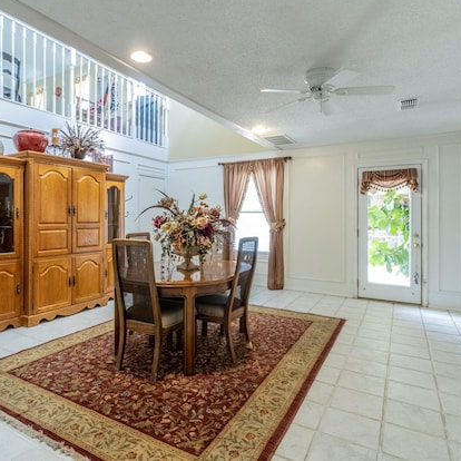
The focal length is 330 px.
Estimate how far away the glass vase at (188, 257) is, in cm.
306.8
